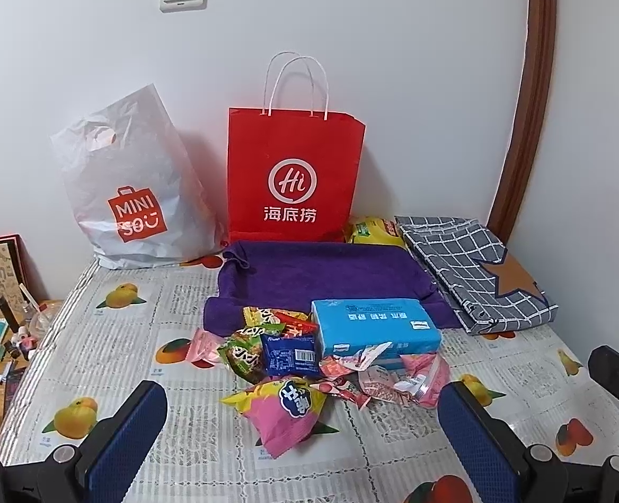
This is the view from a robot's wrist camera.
Input: Estimate the camera's range to the white plastic bag near (x=134, y=197).
Output: ~482mm.
Input: Which has more distance from the camera: the yellow packet near (x=373, y=230) or the blue box near (x=375, y=328)?
Output: The yellow packet.
Input: Along the viewing direction, how far away is the folded grey checked cloth near (x=478, y=273)?
Output: ~609mm.
Input: From where this photo was taken, how far away is the purple towel near (x=326, y=277)?
Output: ~572mm.
Input: What is the depth value of the dark blue packet near (x=289, y=354)?
Output: ~327mm.
Input: The red paper bag near (x=293, y=176) vs the spot at pixel (x=429, y=467): is the first one nearer the camera?
Output: No.
Input: Tell me the distance from the camera to the spot at pixel (x=381, y=178).
Output: ~710mm.
Input: Check whether the distance from the camera to the spot at pixel (x=545, y=389) is below 300mm.
Output: No.
